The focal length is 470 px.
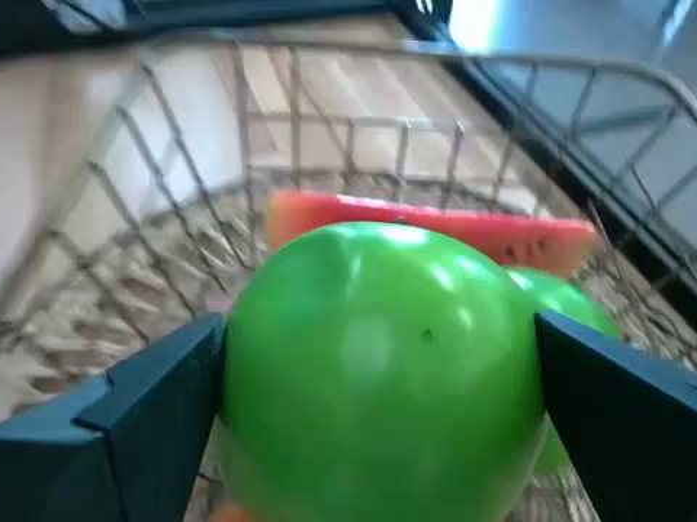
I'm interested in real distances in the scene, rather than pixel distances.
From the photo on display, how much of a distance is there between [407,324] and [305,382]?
2.1 centimetres

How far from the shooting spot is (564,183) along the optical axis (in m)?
0.348

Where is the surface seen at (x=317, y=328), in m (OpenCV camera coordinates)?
(-0.006, 0.012, 0.086)

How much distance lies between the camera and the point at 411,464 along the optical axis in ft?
0.264

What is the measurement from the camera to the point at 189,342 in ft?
0.285

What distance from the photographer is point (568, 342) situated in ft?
0.301

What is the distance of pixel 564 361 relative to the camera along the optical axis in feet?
0.304

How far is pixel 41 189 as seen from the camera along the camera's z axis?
0.324 metres

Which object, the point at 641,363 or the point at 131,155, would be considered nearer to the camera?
the point at 641,363

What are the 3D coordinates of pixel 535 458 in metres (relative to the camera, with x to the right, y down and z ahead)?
(0.039, 0.041, 0.097)

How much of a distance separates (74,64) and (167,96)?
0.109m

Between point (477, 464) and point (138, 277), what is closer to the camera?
point (477, 464)

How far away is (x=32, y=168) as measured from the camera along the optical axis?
0.337 metres

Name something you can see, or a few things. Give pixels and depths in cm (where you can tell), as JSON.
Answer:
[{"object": "green apple", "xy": [378, 364], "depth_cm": 8.2}, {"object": "watermelon slice", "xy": [436, 224]}]

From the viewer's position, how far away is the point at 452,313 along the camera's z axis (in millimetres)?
88

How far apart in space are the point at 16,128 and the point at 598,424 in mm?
438

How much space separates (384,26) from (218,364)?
50.0 centimetres

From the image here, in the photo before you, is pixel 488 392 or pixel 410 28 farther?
pixel 410 28
